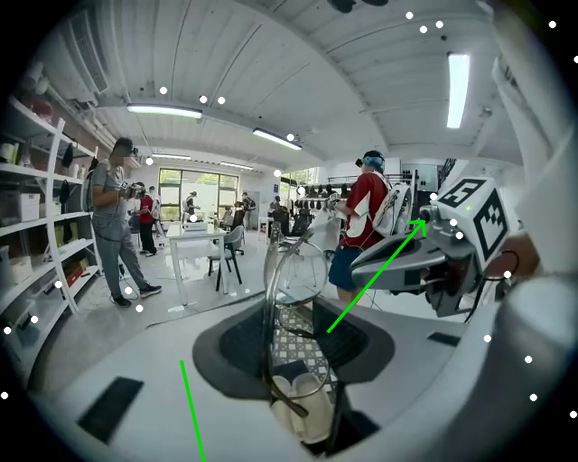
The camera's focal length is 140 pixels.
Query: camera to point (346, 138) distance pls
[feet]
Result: About 8.8 ft
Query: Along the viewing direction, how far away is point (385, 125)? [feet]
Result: About 6.2 ft
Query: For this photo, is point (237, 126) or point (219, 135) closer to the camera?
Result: Point (237, 126)
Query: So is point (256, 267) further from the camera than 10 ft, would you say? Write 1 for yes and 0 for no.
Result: 0
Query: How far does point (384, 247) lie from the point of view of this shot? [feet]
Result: About 0.5 ft
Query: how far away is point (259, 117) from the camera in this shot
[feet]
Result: About 7.2 ft
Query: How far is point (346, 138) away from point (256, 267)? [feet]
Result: About 11.4 ft
